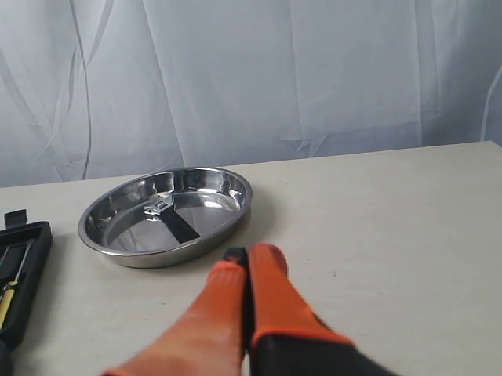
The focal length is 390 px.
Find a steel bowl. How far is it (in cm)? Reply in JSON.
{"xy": [121, 225], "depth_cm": 56.5}
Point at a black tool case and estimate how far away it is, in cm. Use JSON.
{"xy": [18, 234], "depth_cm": 53.6}
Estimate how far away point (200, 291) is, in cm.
41.9
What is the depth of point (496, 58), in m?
0.68
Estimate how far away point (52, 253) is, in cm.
52.9
